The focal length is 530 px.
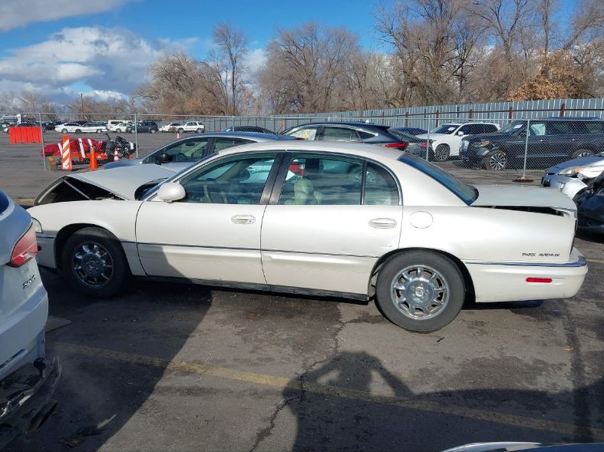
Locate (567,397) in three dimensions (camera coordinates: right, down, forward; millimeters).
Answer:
(1784, 1155, 3587)

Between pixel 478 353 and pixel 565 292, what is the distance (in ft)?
2.85

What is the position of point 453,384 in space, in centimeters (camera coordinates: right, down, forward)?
(106, 111, 375)

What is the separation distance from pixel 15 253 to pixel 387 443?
2.26 meters

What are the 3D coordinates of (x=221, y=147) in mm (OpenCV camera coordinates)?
(-1596, -1551, 10475)

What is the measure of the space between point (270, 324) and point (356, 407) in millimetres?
1475

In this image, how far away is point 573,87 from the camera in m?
34.4

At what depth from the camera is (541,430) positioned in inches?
126

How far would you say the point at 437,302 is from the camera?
4.44 metres

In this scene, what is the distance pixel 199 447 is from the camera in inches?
119

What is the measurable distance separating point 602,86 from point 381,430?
130 ft

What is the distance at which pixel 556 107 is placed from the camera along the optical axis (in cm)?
2641

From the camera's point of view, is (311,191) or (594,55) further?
(594,55)

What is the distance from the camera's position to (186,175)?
4.98 meters

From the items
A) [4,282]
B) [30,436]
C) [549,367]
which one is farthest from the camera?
[549,367]

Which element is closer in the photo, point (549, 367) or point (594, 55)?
point (549, 367)

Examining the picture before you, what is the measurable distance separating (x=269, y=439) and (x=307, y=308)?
2.07 metres

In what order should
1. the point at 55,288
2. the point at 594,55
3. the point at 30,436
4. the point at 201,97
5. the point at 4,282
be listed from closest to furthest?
the point at 4,282 → the point at 30,436 → the point at 55,288 → the point at 594,55 → the point at 201,97

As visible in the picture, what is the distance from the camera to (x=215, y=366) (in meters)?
3.97

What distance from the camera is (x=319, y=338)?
4.45 metres

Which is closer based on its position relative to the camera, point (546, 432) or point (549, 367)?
point (546, 432)

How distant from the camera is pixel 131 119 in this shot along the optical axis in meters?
60.2

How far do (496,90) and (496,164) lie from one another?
2970 cm
